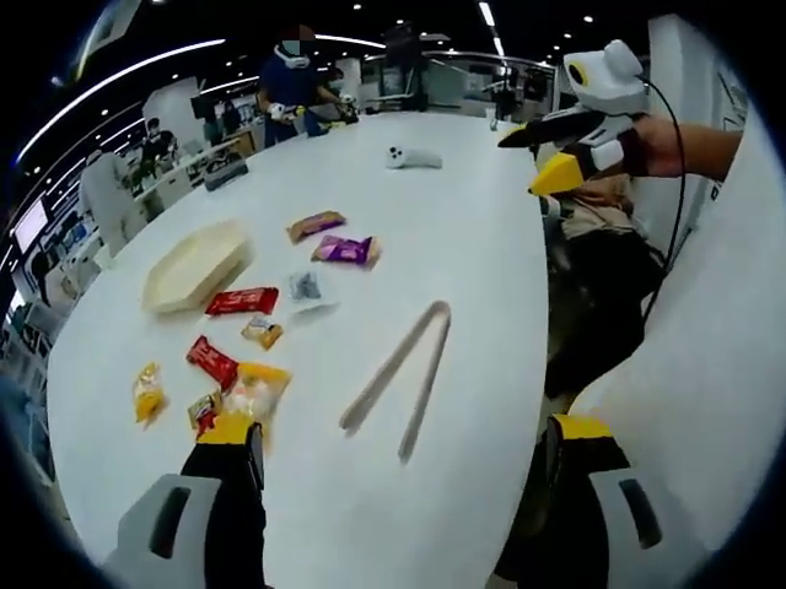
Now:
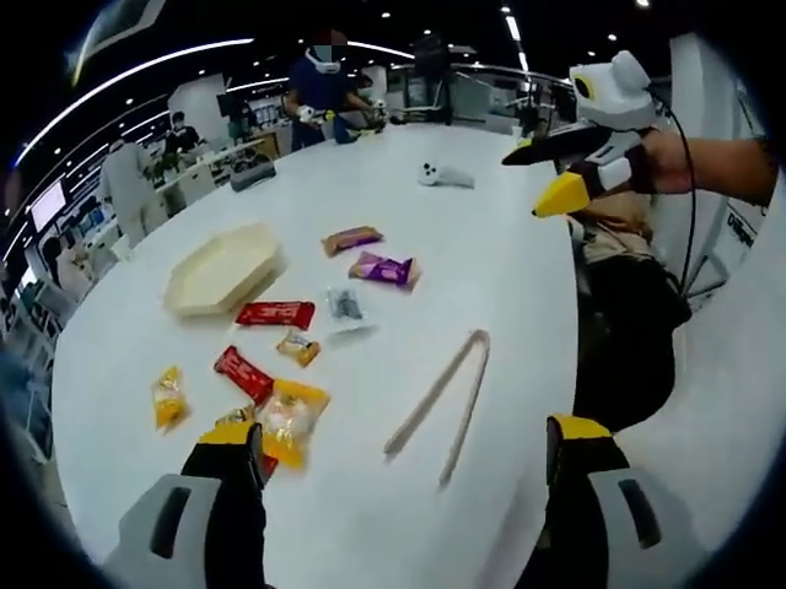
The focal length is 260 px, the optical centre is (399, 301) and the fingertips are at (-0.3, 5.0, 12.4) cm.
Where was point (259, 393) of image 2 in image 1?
[225, 377]
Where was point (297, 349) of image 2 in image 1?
[260, 332]
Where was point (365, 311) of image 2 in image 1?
[323, 290]
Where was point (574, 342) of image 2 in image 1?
[542, 310]
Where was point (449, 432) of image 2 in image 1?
[408, 404]
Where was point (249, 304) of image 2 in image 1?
[218, 295]
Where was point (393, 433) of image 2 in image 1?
[349, 407]
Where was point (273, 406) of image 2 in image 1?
[237, 388]
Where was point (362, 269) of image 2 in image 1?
[323, 251]
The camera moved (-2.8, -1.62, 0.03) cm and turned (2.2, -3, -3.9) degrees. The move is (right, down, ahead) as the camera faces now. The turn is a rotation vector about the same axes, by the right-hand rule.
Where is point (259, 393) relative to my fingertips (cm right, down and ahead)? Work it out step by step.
In image 1: (225, 377)
Lens distortion: too large to triangulate
Estimated depth: about 19.6 cm
Right of the camera: about -12.4 cm
Down from the camera: about 8.1 cm
Offset = (right, down, depth) - fingertips = (-12.4, 8.1, 19.6) - (-0.3, 5.0, 12.4) = (-12.1, 3.1, 7.2) cm
Between the fingers? no
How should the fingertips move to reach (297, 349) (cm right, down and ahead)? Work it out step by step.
In image 1: (260, 332)
Lens distortion: too large to triangulate
Estimated depth: about 23.8 cm
Right of the camera: about -10.0 cm
Down from the camera: about 4.6 cm
Offset = (right, down, depth) - fingertips = (-10.0, 4.6, 23.8) - (-0.3, 5.0, 12.4) = (-9.7, -0.4, 11.4) cm
Between the fingers? no
